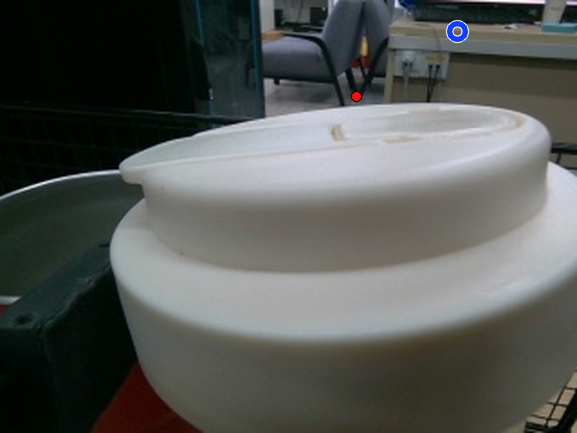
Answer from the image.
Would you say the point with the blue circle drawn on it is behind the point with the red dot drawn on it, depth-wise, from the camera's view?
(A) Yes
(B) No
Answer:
(B)
